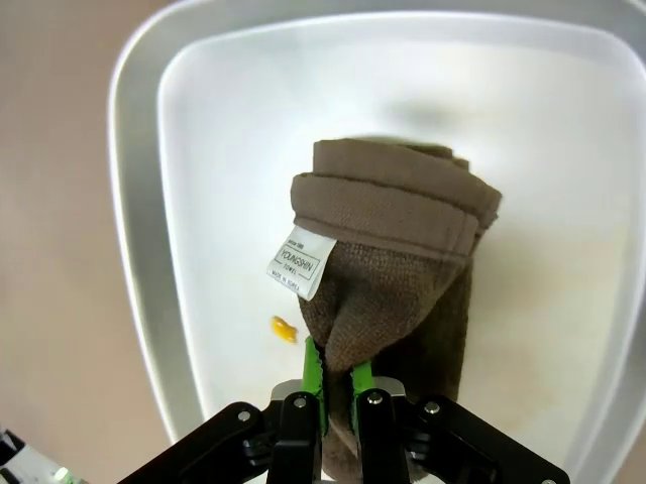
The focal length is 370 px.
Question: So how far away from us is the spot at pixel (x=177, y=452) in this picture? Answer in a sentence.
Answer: The z-distance from the camera to the spot at pixel (x=177, y=452) is 3.1 inches.

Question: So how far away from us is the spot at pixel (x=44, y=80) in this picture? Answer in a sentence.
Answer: The z-distance from the camera to the spot at pixel (x=44, y=80) is 7.9 inches.

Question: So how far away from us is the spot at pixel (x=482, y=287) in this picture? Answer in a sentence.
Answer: The z-distance from the camera to the spot at pixel (x=482, y=287) is 6.6 inches.

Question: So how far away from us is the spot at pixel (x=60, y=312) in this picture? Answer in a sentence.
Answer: The z-distance from the camera to the spot at pixel (x=60, y=312) is 9.9 inches.

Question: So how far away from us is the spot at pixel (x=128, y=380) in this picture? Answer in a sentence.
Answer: The z-distance from the camera to the spot at pixel (x=128, y=380) is 9.8 inches.

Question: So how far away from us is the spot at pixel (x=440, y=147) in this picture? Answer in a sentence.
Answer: The z-distance from the camera to the spot at pixel (x=440, y=147) is 6.1 inches.

